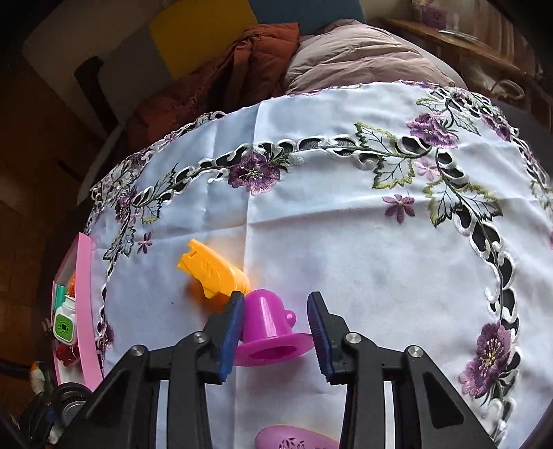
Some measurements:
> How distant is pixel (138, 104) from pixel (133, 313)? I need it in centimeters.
Around 93.2 centimeters, point to point.
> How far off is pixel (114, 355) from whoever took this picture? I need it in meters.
0.170 meters.
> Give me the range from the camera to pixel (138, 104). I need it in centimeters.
It's about 64.3 centimeters away.
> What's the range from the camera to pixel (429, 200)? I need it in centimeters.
That's 14.3 centimeters.
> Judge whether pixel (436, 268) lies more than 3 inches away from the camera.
yep
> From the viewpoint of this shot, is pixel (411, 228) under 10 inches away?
yep
